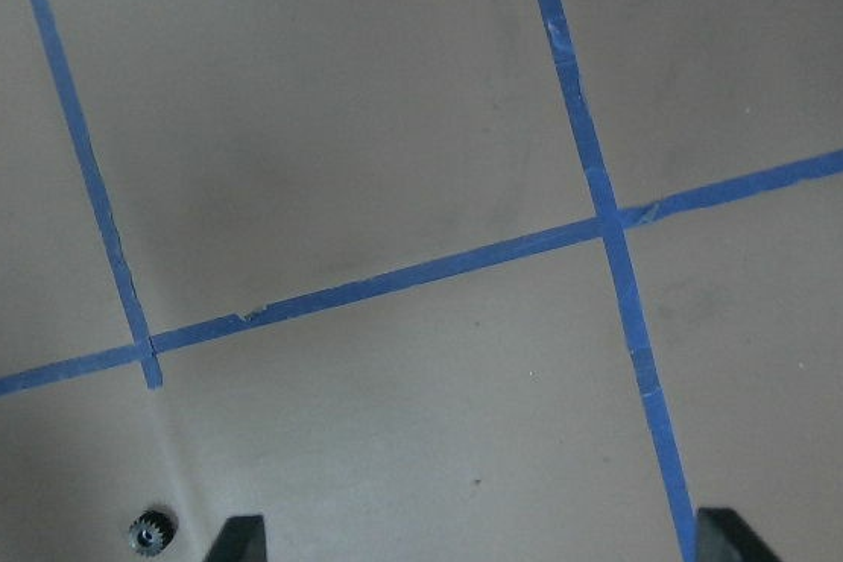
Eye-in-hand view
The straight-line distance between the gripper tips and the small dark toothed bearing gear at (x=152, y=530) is 0.284 metres.
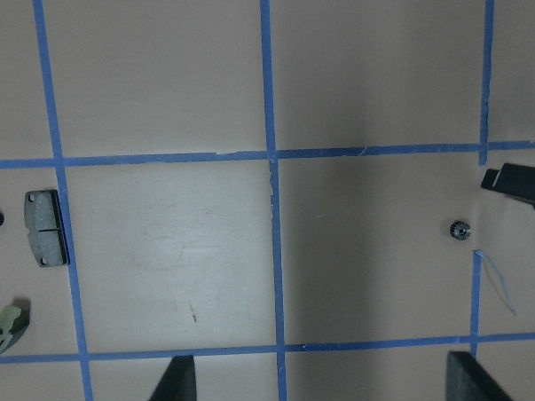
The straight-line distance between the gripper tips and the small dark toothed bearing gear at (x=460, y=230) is 0.378 metres.
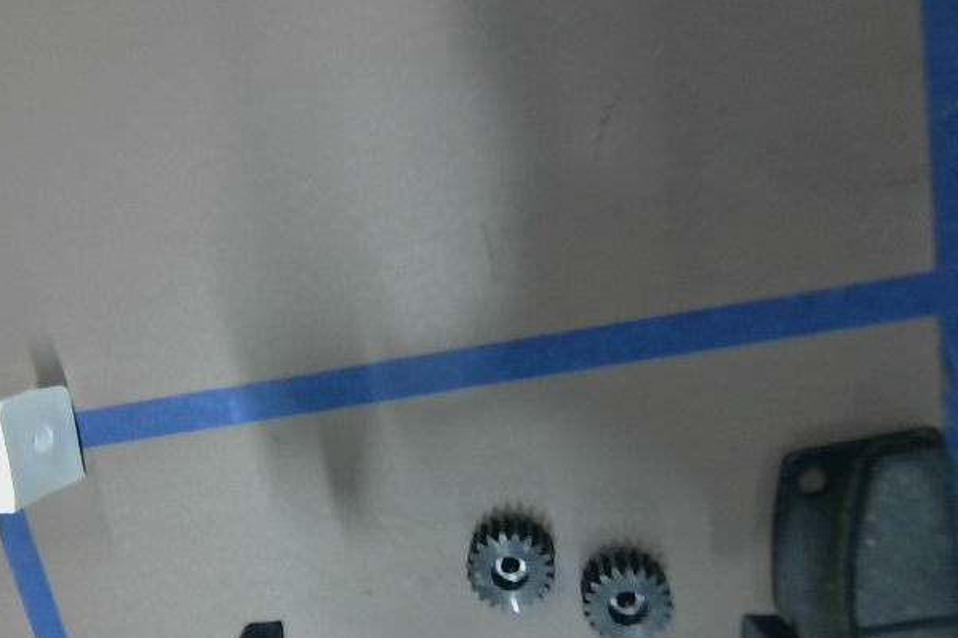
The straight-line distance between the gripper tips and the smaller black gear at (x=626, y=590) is 0.053 metres.
